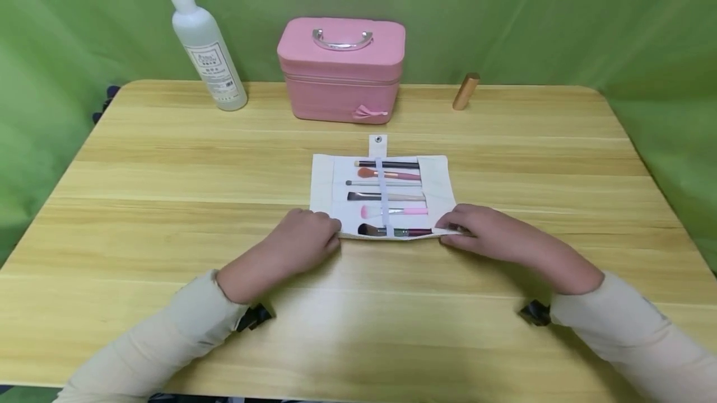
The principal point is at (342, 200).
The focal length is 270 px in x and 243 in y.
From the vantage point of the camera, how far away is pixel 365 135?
0.50 m

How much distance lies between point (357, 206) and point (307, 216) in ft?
0.37

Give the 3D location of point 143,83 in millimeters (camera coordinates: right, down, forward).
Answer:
(-419, -274, 571)

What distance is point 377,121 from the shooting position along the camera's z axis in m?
0.51

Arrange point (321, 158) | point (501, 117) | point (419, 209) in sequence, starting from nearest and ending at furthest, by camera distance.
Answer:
point (419, 209)
point (321, 158)
point (501, 117)

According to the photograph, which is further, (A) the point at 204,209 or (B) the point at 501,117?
(B) the point at 501,117

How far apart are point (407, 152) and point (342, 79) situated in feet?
0.57

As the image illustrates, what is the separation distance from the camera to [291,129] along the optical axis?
0.51m

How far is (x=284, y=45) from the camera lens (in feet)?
1.38

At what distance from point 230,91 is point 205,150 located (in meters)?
0.13

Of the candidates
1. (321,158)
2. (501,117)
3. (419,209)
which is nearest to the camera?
(419,209)

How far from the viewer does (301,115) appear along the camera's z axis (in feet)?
1.71

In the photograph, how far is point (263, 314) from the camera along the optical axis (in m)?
0.33

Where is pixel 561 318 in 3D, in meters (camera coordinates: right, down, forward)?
(0.229, 0.137, 0.281)

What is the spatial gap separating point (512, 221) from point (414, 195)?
0.15 meters

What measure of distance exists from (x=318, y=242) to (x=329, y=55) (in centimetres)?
31.8

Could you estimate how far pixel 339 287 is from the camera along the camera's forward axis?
37.1 centimetres

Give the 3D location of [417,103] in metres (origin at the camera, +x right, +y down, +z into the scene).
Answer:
(0.152, -0.214, 0.540)

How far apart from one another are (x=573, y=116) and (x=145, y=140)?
814mm

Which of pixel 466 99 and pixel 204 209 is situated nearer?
pixel 204 209

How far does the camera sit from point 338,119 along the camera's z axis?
0.51 metres

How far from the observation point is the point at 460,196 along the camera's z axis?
1.440ft
